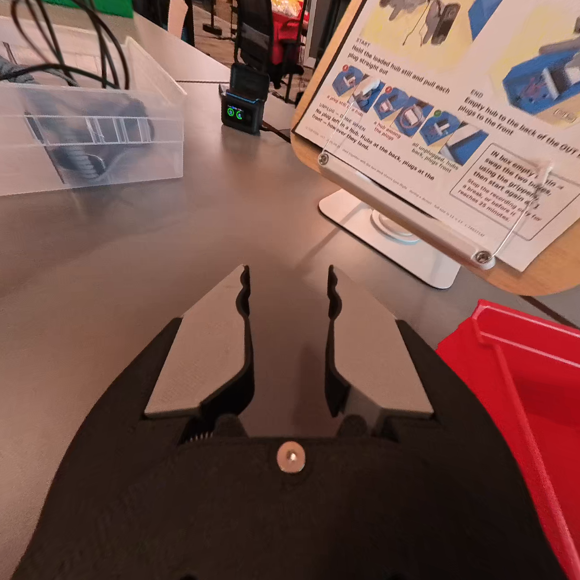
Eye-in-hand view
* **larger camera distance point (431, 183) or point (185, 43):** Point (185, 43).
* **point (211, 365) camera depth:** 0.074 m.
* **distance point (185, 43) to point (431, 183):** 1.007 m.
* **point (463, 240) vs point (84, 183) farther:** Point (84, 183).
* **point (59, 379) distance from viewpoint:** 0.170 m.
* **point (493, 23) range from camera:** 0.215 m.
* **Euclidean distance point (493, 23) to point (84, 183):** 0.443 m.
